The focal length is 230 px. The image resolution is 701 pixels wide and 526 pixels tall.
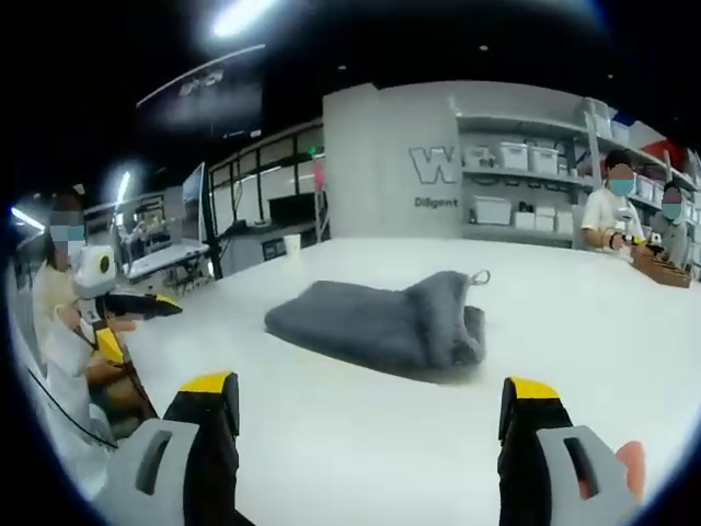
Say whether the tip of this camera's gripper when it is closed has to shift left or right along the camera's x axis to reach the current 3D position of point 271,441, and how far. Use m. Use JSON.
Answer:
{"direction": "left", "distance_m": 0.099}

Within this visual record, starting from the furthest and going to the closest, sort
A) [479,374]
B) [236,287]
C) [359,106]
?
1. [359,106]
2. [236,287]
3. [479,374]

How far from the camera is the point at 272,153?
3673 mm

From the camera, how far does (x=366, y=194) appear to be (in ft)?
9.236

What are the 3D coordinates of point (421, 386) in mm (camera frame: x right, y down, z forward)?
(66, 127, 235)

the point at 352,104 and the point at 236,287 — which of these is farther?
the point at 352,104

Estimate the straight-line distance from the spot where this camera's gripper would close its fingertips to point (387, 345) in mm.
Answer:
152

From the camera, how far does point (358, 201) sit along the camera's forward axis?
2863 mm

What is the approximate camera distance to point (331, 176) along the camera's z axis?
9.315ft

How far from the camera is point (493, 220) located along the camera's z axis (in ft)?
6.850

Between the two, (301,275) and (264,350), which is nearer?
(264,350)

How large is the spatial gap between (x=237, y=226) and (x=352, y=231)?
1515mm

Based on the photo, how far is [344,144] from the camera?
265.3 cm

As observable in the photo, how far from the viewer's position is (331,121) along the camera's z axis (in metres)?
2.581

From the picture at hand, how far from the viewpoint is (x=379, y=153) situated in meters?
2.609

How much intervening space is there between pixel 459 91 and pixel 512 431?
3.229 meters

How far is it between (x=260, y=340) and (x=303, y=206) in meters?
3.056

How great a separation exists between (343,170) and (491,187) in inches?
72.65

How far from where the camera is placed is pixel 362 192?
2.816 m

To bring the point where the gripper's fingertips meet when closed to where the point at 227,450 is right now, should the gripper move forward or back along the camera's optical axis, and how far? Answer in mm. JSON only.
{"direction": "back", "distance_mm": 68}

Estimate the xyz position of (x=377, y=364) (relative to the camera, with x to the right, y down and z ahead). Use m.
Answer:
(0.018, 0.113, 0.273)

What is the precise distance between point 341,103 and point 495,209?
2337 millimetres

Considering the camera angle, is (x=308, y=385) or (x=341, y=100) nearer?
(x=308, y=385)

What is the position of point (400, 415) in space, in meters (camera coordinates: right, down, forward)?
(0.037, 0.141, 0.198)

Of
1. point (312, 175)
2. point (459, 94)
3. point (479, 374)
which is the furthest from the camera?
point (312, 175)

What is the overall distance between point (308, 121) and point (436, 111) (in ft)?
6.321

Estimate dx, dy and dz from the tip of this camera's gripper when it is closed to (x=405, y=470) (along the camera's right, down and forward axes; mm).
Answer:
(24, 105, 8)
